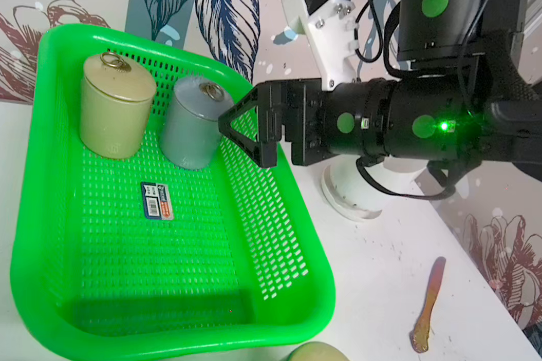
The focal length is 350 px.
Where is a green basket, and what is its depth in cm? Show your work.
Position in the image: (131, 289)
Edges: (22, 185), (312, 223)
Span in pixels = √((312 - 22)² + (223 - 185)²) = 292 px
Actual span ≈ 26.3 cm
Depth = focal length · actual span / span in pixels = 350 · 26.3 / 292 = 31.5 cm
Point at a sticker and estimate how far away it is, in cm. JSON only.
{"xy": [159, 209], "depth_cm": 41.5}
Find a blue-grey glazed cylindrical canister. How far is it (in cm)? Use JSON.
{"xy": [200, 100], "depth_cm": 41.6}
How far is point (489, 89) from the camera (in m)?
0.218
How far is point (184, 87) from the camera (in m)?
0.423
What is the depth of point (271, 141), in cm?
29.5
